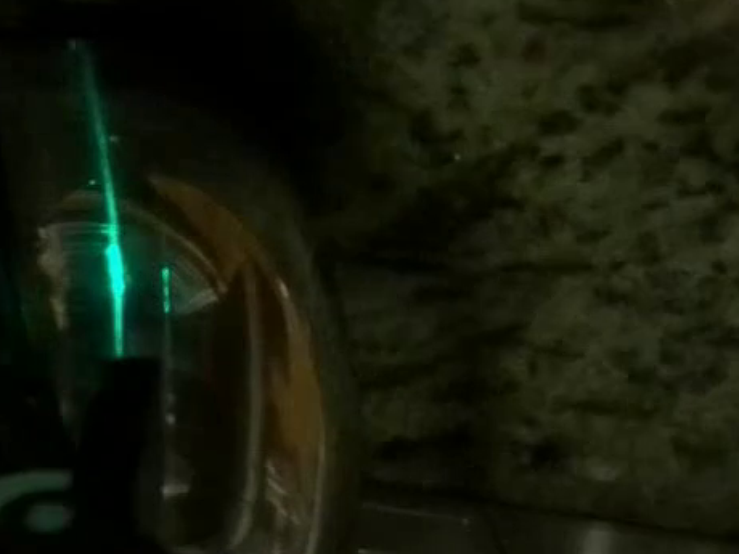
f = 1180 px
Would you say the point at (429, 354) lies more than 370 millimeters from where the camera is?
yes

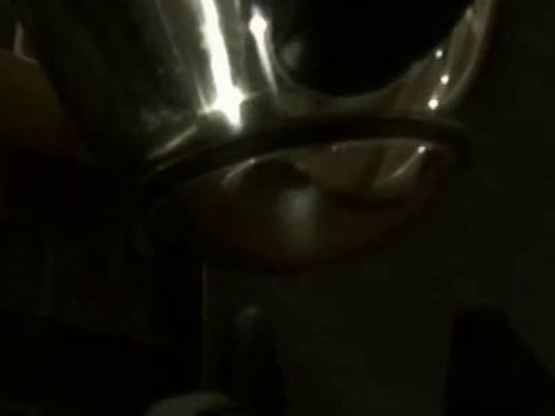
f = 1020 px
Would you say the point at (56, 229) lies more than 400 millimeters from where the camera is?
yes

